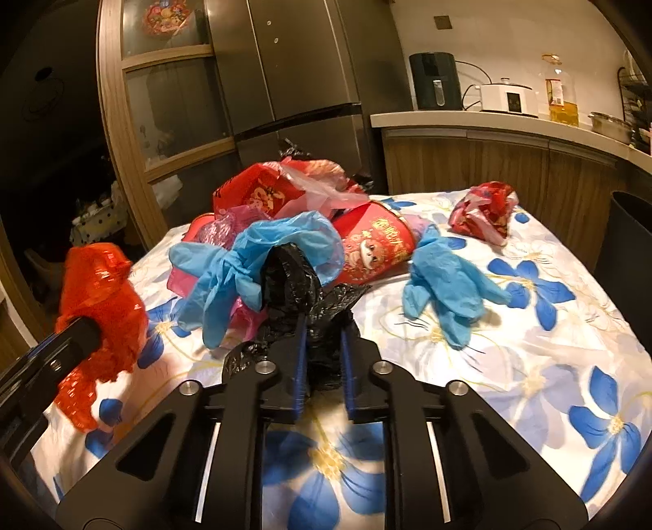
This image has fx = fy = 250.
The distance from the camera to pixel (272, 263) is 0.135 metres.
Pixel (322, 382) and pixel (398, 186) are 0.907 metres apart.
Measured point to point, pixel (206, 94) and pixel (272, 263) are 1.409 metres apart.
